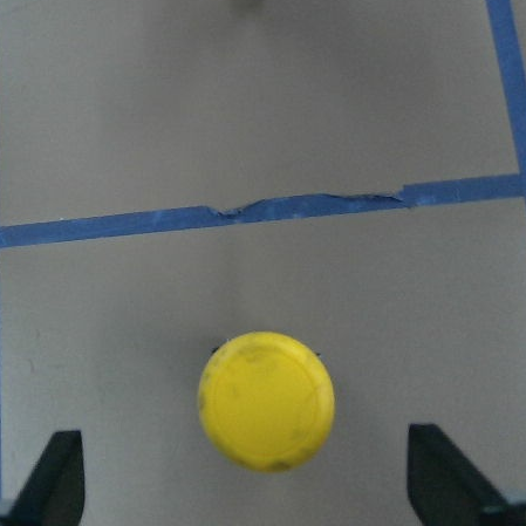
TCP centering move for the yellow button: 0.6 cm to the right / 1.7 cm up
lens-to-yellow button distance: 15.0 cm
